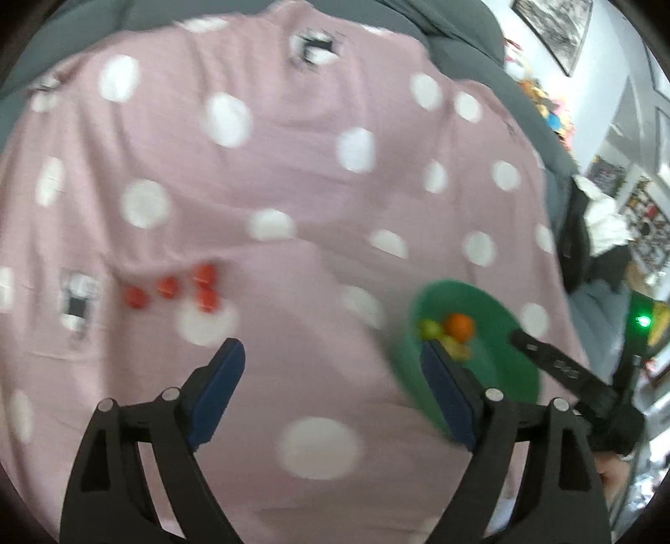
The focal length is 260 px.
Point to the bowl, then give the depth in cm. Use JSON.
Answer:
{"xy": [493, 368], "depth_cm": 30.1}

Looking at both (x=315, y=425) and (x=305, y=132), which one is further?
(x=305, y=132)

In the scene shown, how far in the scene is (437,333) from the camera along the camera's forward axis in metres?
0.30

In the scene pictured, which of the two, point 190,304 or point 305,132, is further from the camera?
point 305,132

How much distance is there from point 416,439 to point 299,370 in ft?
0.45

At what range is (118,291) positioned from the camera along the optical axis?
225 mm

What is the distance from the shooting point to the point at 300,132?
1.037ft

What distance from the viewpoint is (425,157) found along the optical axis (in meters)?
0.43

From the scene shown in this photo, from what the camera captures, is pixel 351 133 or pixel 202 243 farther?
pixel 351 133

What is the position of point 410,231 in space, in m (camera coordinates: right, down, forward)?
(0.142, -0.082, 0.474)

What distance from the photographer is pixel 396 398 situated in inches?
8.89

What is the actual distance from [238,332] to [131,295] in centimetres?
14.2

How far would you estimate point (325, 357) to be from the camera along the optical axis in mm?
270

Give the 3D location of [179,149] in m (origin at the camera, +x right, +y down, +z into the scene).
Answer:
(-0.209, -0.167, 0.270)

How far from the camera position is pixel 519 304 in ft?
1.37

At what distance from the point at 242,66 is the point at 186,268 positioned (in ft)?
0.91

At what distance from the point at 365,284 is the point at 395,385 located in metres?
0.15

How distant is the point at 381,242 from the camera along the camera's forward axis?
45.3 centimetres
